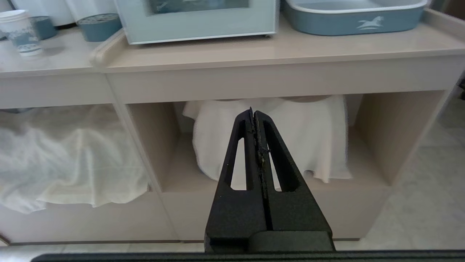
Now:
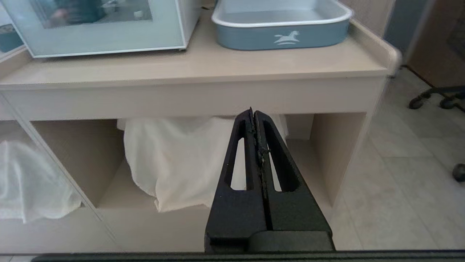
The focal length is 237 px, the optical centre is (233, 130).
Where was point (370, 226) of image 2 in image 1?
[408, 210]
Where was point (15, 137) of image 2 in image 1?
[88, 124]
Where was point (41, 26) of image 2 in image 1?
[144, 13]
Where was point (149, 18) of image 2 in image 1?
[246, 5]
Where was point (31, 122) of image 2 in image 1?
[125, 105]
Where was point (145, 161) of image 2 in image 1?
[213, 145]
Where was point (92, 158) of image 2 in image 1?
[159, 144]
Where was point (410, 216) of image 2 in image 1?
[447, 201]
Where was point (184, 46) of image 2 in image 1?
[274, 32]
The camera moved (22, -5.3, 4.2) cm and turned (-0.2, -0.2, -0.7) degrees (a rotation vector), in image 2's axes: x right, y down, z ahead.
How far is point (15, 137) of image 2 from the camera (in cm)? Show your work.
In image 1: (88, 124)
Lens distortion: small
With the camera's turn undone = (88, 124) rotated by (0.2, 0.2, 0.7) degrees = (89, 121)
Disparity in x = 89 − 15 = 74 px
Pixels from centre = 89 − 233 = -144 px
Depth = (focal length × move right − pixels from centre × move ahead) / disparity = (237 × 22 − (-144) × 4.2) / 74 = (5214 − (-604.8)) / 74 = 5818.8 / 74 = 78.6 cm
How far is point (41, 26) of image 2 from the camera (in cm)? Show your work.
In image 1: (144, 13)
Lens distortion: small
With the camera's turn undone = (144, 13) rotated by (0.2, 0.2, 0.7) degrees = (146, 11)
Disparity in x = 146 − 41 = 105 px
Pixels from centre = 146 − 233 = -87 px
Depth = (focal length × move right − pixels from centre × move ahead) / disparity = (237 × 22 − (-87) × 4.2) / 105 = (5214 − (-365.4)) / 105 = 5579.4 / 105 = 53.1 cm
